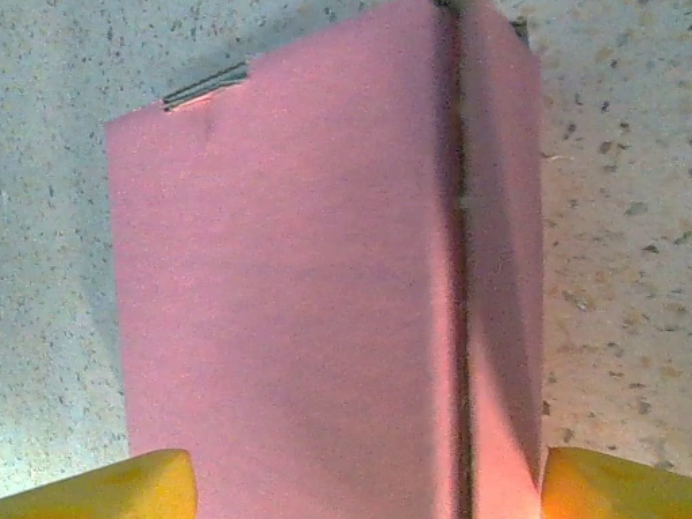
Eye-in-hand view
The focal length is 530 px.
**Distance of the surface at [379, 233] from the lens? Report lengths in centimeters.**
9.0 cm or so.

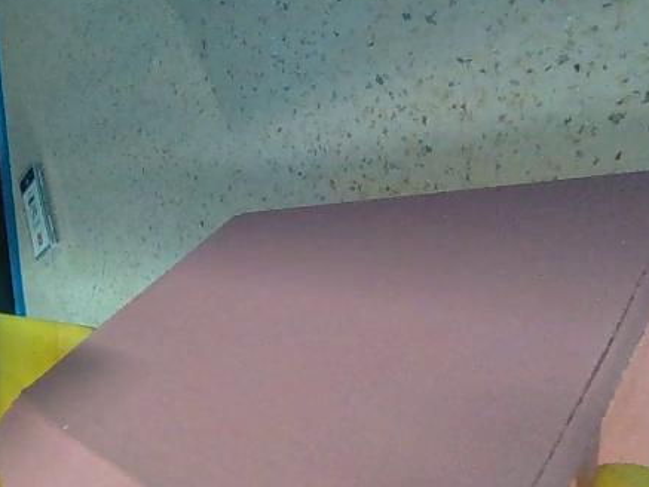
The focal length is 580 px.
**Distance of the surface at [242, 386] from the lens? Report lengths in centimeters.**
14.0 cm or so.

